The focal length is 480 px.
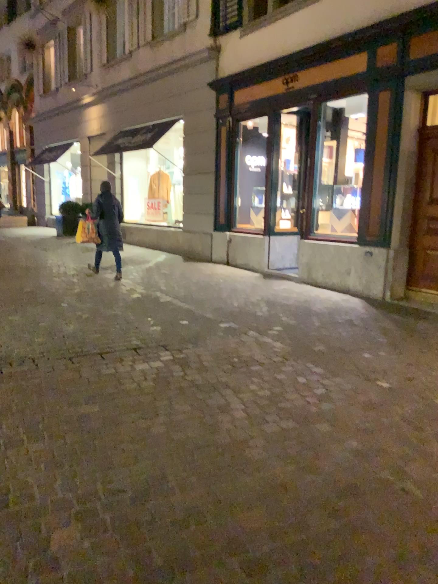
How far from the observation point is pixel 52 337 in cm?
432

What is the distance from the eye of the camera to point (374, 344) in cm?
451

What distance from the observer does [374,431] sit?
2.82m

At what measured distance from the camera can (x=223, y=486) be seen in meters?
2.20

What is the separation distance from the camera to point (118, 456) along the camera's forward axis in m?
2.41

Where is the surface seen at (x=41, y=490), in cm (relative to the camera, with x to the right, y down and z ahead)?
(-78, 90, 212)

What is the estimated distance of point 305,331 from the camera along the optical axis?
16.1ft

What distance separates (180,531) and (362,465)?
103 cm

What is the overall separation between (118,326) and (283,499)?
2.91m

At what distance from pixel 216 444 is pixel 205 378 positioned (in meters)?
0.94

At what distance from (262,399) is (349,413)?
0.55 meters

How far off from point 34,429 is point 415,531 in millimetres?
1971

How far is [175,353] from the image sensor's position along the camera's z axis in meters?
3.98

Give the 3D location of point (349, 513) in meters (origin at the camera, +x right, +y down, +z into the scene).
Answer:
(0.56, 0.97, 2.05)

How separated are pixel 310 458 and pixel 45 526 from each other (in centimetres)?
128

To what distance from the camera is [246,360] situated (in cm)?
393

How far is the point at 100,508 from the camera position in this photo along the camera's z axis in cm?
201

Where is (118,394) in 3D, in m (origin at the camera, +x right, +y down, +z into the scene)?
(-0.65, 0.71, 3.15)
